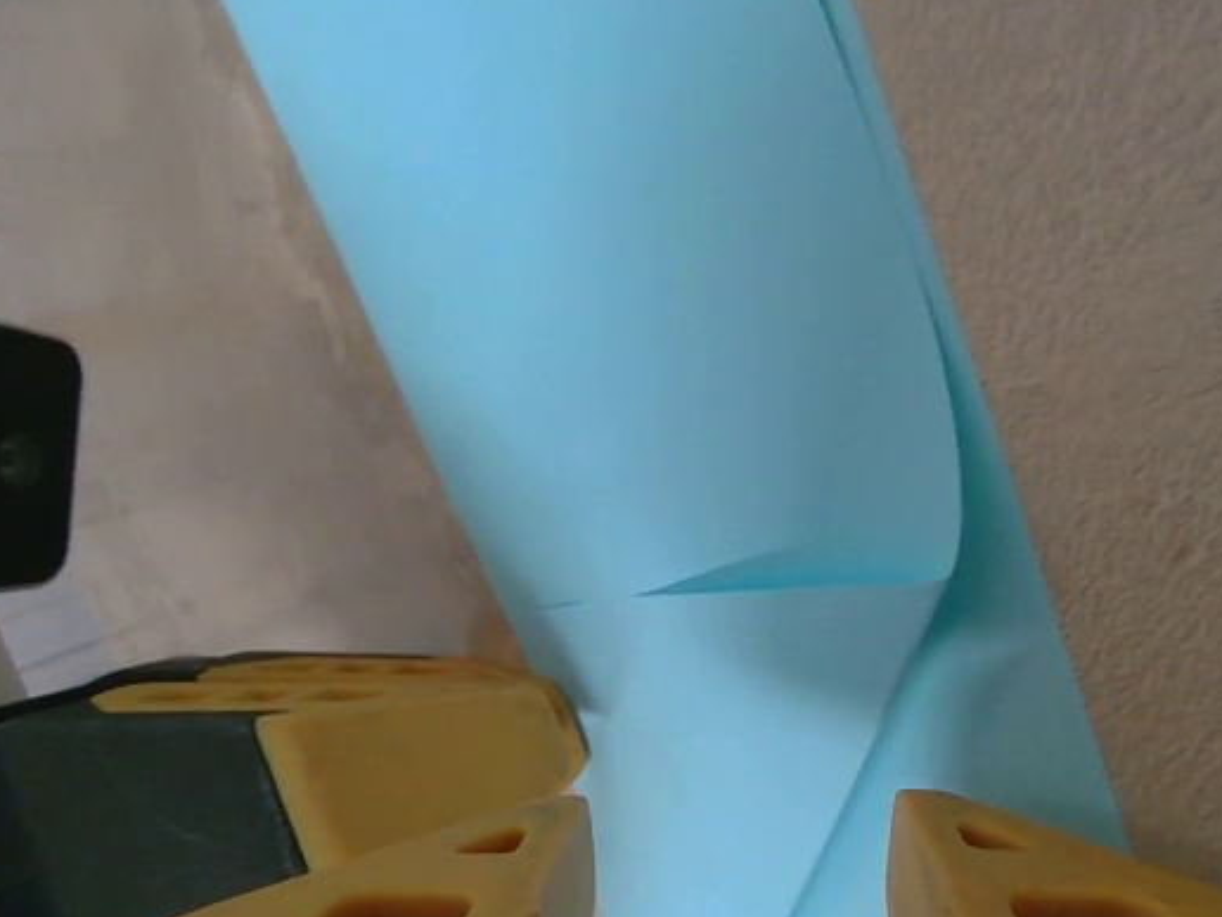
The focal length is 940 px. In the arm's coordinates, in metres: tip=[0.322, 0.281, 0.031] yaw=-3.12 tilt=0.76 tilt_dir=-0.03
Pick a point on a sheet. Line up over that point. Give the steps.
Sheet: pixel (626, 290)
Going straight down, the gripper lands at: (857, 749)
Gap right in the picture: about -0.035 m
Gap up in the picture: about 0.048 m
Picture right, in the arm's axes = (cos(yaw), sin(yaw)) = (cos(-3.12), sin(-3.12)) = (-1.000, -0.022)
Picture up, in the arm's axes = (-sin(yaw), cos(yaw)) = (0.022, -1.000)
Move = gap right * picture right + gap up * picture up = -0.035 * (-1.000, -0.022) + 0.048 * (0.022, -1.000) = (0.036, -0.047) m
Target = tip + move = (0.322, 0.281) + (0.036, -0.047) = (0.358, 0.234) m
Distance to move = sqrt(0.036^2 + (-0.047)^2) = 0.059 m
Lined up before the move (within 0.02 m)? 0.059 >= 0.02, so no
